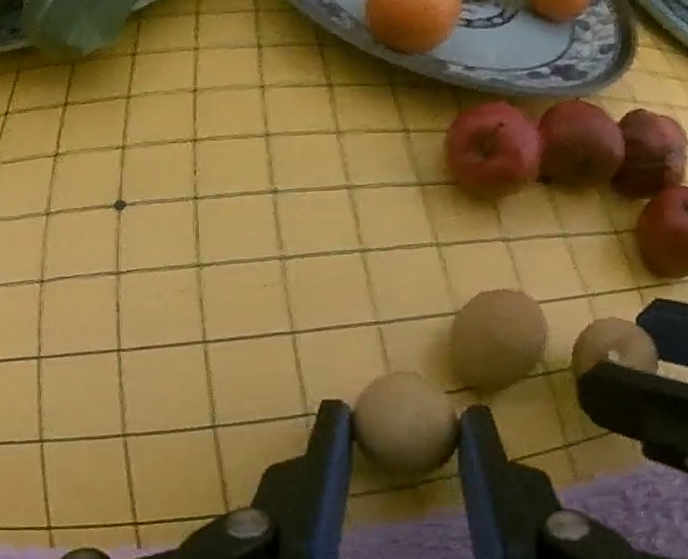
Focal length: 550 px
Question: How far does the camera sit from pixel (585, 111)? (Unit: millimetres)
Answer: The depth is 167 millimetres.

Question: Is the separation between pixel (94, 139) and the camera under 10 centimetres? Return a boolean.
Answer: False

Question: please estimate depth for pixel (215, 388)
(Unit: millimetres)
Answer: It's roughly 137 millimetres from the lens.

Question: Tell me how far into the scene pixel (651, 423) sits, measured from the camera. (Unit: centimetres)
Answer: Depth: 10.5 centimetres.

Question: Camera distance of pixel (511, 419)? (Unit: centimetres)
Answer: Looks like 14.5 centimetres.

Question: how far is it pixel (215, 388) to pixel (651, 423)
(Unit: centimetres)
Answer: I get 10.6 centimetres.

